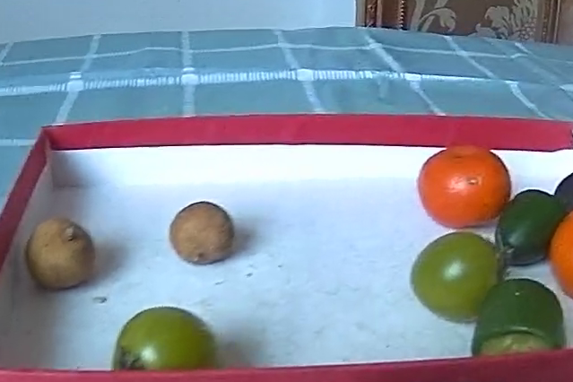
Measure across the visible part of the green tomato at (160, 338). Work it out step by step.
Physical size: about 2.9 cm
Endpoints: (117, 338), (214, 338)
Size in the image = 214 - 117 = 97 px
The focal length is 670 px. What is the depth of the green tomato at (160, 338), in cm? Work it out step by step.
Distance from the camera = focal length * physical size / size in the image = 670 * 2.9 / 97 = 20.0 cm
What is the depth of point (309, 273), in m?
0.277
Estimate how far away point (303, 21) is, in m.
0.922
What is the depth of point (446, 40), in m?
0.636
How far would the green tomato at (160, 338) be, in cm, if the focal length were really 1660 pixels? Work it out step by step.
Distance from the camera = focal length * physical size / size in the image = 1660 * 2.9 / 97 = 49.6 cm
